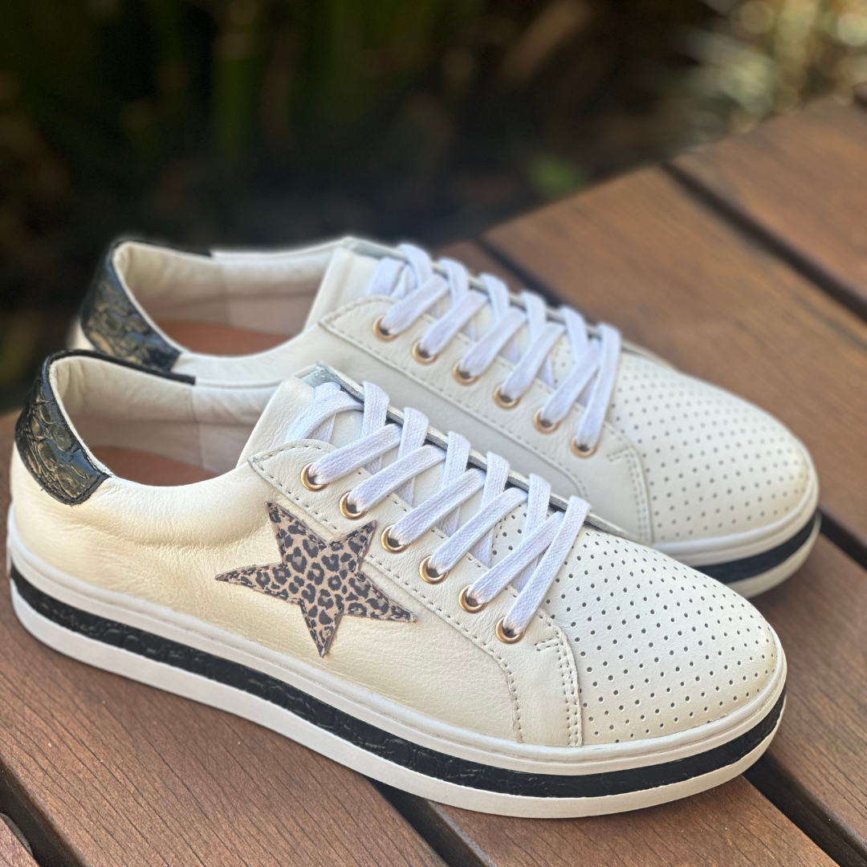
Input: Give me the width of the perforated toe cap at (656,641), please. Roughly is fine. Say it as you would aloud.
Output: seven centimetres
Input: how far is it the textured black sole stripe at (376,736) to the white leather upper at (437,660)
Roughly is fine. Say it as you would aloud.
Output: four centimetres
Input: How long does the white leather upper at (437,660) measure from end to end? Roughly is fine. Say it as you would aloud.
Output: twenty-five centimetres
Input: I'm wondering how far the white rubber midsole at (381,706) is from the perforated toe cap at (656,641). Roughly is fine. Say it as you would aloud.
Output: nine centimetres
